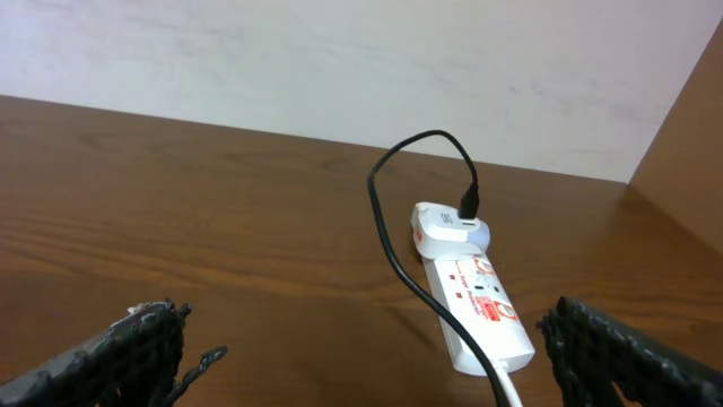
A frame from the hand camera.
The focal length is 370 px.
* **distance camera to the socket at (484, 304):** 30.9 cm
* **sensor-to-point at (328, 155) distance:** 56.8 cm
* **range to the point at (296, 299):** 31.2 cm
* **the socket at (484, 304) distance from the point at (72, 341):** 30.7 cm
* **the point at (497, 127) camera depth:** 61.8 cm
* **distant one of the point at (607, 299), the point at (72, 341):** the point at (607, 299)
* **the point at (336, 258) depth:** 36.4 cm
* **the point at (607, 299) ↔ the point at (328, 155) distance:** 40.1 cm
